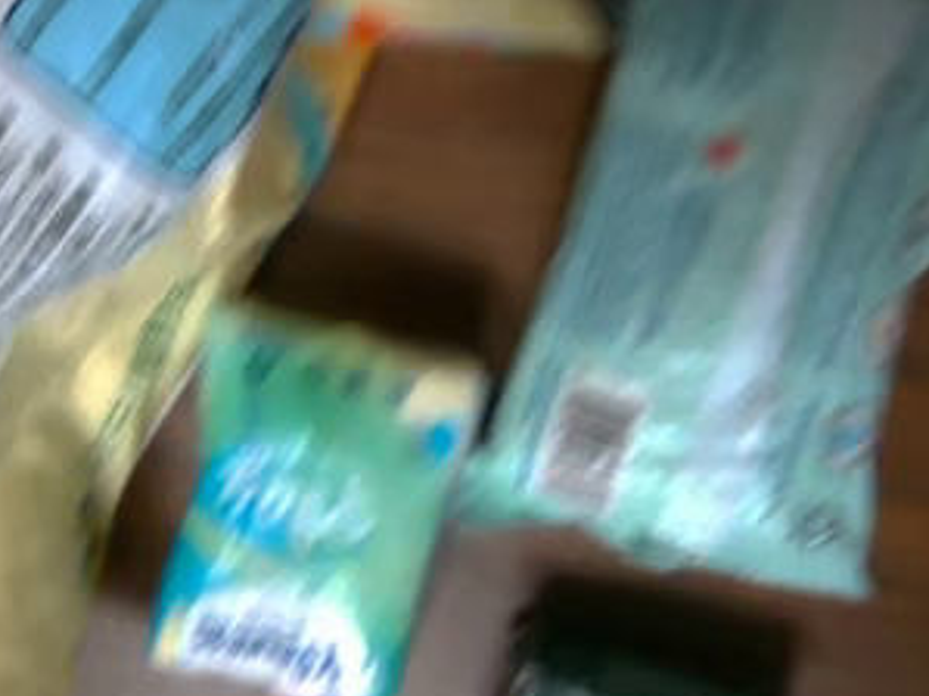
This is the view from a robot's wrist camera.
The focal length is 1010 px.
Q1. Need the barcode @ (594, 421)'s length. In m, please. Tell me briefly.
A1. I make the barcode @ (594, 421) about 0.022 meters.

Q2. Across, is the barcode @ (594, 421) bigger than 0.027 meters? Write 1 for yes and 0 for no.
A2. 0

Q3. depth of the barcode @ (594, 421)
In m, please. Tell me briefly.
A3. Looks like 0.184 meters.

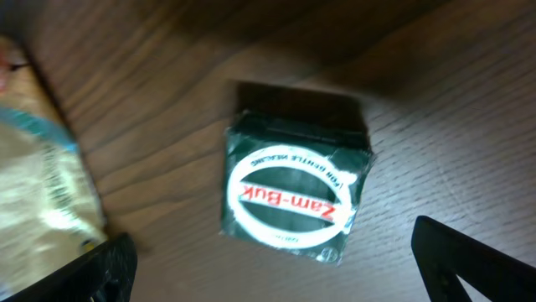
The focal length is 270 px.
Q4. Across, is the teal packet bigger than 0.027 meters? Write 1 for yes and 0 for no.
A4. 1

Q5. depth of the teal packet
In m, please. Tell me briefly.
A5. Looks like 0.112 meters.

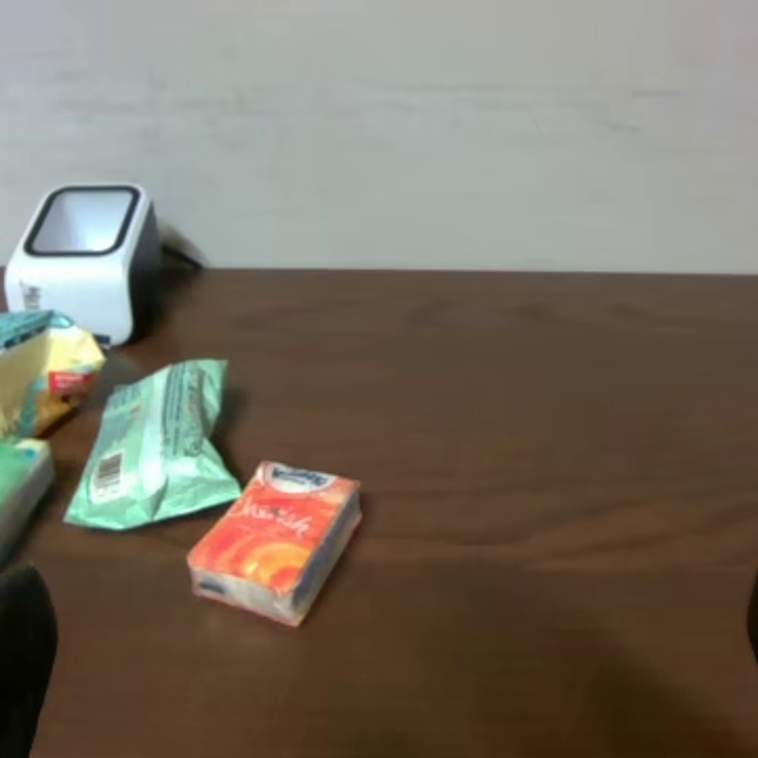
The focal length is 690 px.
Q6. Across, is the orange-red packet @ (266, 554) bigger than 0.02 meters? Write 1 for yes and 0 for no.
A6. 1

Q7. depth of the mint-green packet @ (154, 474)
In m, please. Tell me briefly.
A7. Looks like 0.328 meters.

